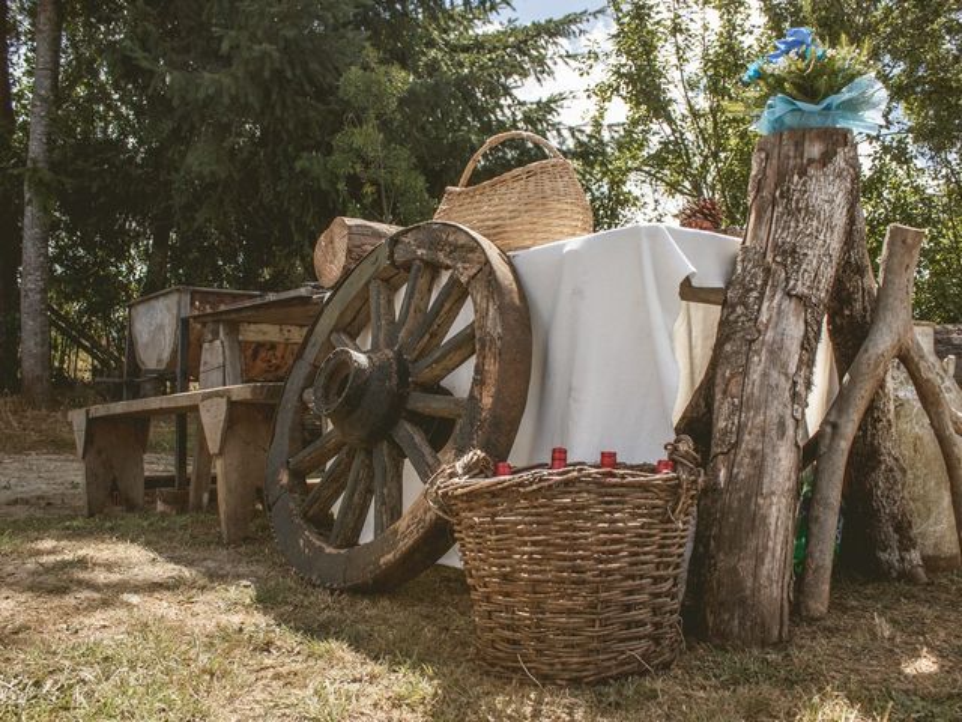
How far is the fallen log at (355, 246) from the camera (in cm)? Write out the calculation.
Opposite edges: (321, 286), (392, 224)
Actual span ≈ 38.7 cm
Apparent span = √((392 - 321)² + (286 - 224)²) = 94 px
Focal length ≈ 940 px
Distance from the camera = focal length × actual span / apparent span = 940 × 38.7 / 94 = 387.0 cm
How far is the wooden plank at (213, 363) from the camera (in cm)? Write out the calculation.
Opposite edges: (211, 340), (212, 388)
Actual span ≈ 27.7 cm
Apparent span = √((212 - 211)² + (388 - 340)²) = 48 px
Distance from the camera = focal length × actual span / apparent span = 940 × 27.7 / 48 = 542.5 cm
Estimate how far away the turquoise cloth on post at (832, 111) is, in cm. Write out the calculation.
Opposite edges: (765, 104), (887, 103)
Actual span ≈ 32.9 cm
Apparent span = √((887 - 765)² + (104 - 103)²) = 122 px
Distance from the camera = focal length × actual span / apparent span = 940 × 32.9 / 122 = 253.5 cm
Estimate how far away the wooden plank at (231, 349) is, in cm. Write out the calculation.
Opposite edges: (229, 321), (234, 385)
Actual span ≈ 35.8 cm
Apparent span = √((234 - 229)² + (385 - 321)²) = 64 px
Distance from the camera = focal length × actual span / apparent span = 940 × 35.8 / 64 = 525.8 cm
